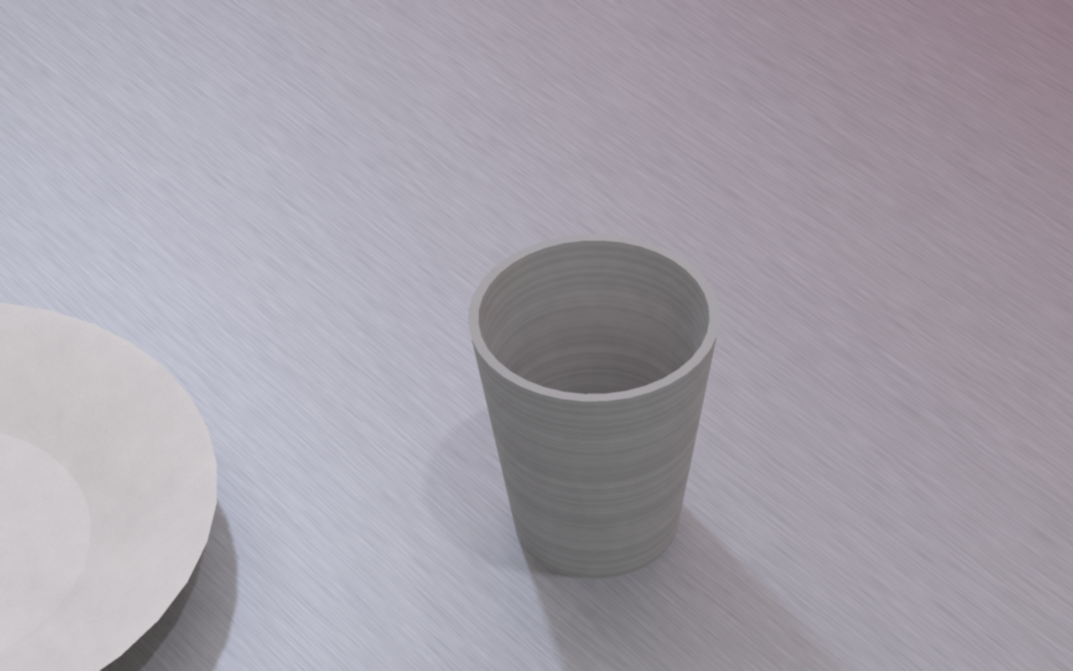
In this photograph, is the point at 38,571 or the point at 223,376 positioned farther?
the point at 223,376

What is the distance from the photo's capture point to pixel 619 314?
834mm

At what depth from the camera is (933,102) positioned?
1.006m

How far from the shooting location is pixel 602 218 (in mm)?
961

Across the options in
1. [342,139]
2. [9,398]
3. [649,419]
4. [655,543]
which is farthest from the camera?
[342,139]

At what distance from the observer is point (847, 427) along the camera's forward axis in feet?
2.887

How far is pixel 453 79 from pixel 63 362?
21.1 centimetres

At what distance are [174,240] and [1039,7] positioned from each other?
0.346 m

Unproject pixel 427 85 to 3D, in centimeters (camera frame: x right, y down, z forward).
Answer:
(-4.1, -9.4, 102.2)

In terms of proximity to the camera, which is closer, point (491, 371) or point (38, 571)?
point (491, 371)

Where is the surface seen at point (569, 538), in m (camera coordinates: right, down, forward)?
(0.010, 0.061, 0.820)

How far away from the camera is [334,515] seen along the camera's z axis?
2.808 ft

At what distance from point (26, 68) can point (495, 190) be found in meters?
0.195

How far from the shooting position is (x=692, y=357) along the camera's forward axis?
2.562 feet

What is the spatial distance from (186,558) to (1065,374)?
0.295 metres

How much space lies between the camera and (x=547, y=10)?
1.056 metres

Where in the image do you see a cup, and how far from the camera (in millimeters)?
[594, 449], 785 millimeters

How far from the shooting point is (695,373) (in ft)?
2.563
